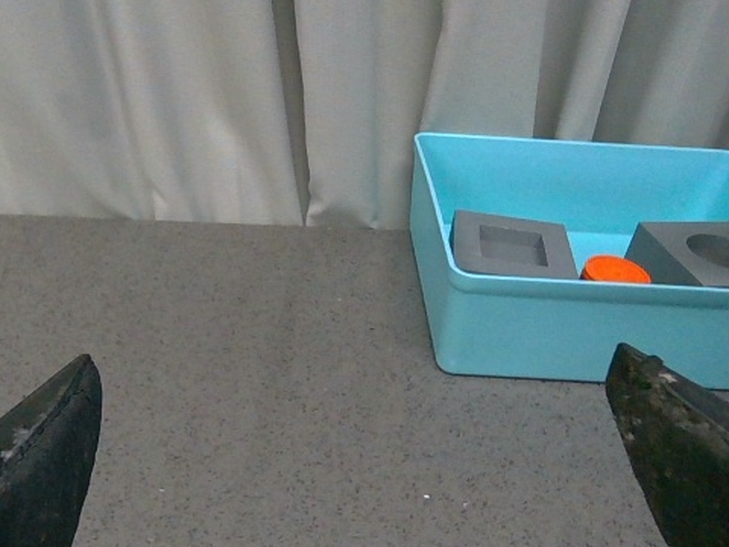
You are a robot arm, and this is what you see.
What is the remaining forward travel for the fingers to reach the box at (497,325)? 27.0cm or so.
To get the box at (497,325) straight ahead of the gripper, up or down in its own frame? Go down.
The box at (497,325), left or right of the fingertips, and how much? Around 13.8cm to the right.
